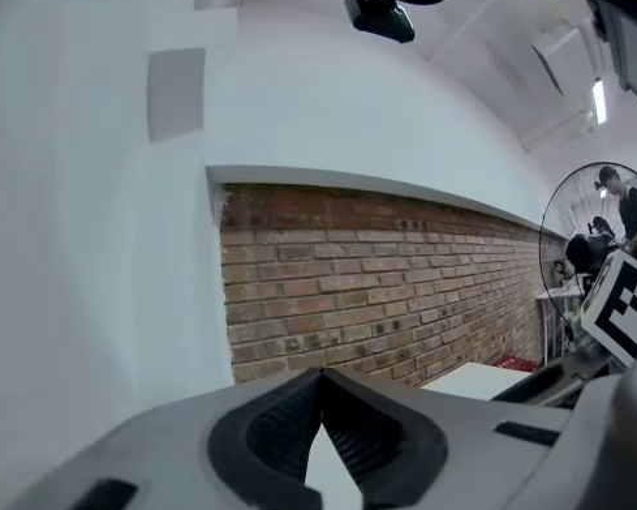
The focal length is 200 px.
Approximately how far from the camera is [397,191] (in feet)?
2.480

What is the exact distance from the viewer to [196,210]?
1.312 ft

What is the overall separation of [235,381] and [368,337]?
0.463 m

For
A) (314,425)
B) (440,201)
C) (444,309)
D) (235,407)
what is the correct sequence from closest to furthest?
(235,407) < (314,425) < (444,309) < (440,201)

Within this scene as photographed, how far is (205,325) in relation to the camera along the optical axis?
1.254 ft

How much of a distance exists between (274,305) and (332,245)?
0.290 metres

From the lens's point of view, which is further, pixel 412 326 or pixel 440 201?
pixel 440 201

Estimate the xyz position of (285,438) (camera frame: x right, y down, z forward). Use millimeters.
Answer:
(-15, 81, 65)

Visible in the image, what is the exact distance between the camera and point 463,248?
95.1cm

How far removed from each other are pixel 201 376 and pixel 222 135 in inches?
24.50

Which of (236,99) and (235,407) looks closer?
(235,407)

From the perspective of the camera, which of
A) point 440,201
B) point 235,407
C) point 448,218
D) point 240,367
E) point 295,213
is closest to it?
point 235,407

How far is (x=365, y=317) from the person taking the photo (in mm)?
665

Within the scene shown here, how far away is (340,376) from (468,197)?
1110 millimetres

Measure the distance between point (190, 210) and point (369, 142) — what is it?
0.633 m

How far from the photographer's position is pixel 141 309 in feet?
0.989

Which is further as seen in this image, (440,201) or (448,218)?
(448,218)

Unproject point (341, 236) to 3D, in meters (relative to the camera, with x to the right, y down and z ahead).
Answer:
(0.086, -0.068, 0.719)

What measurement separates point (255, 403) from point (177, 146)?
0.581 m

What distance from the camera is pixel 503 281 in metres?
1.051

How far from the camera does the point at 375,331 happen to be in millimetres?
664

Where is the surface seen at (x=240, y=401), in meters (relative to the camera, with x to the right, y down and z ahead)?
(-0.033, 0.059, 0.065)

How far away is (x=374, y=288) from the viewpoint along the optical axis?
2.317 ft
